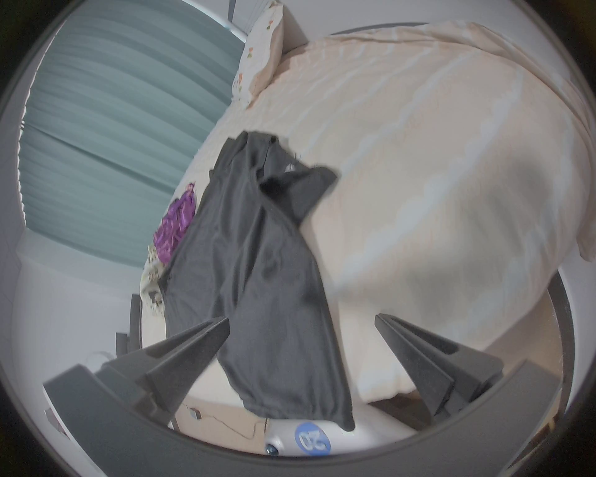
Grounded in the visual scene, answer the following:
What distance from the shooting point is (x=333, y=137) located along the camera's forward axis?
6.57 inches

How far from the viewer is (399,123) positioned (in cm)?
11.8

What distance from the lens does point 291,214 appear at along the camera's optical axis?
162mm

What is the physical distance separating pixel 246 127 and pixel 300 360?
0.531 m

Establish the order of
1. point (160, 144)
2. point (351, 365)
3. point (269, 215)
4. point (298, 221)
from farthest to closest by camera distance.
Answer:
point (160, 144), point (269, 215), point (298, 221), point (351, 365)

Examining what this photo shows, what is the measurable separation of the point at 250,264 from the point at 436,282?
0.589 feet

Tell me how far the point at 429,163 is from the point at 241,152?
0.350 meters

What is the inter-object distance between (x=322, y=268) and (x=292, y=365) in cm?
8.3

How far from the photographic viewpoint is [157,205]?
152.6cm

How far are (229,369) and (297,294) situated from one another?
0.141m

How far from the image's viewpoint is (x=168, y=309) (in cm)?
39.7

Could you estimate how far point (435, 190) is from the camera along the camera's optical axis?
8.9 cm

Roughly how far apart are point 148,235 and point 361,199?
2.638m

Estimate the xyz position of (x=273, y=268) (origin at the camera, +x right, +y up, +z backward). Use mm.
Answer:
(-24, -30, -158)

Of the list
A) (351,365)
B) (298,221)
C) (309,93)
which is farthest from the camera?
(309,93)

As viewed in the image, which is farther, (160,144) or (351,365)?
(160,144)

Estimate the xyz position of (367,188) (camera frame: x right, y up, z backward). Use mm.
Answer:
(59, 42, -124)

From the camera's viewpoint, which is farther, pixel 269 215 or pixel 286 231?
pixel 269 215

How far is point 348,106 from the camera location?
0.551 feet

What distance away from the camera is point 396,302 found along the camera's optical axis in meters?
0.089

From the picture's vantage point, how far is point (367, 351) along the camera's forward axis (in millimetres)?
90

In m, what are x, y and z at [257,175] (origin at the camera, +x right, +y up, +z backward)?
(-0.063, 0.099, -0.238)

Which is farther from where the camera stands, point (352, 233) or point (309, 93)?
point (309, 93)
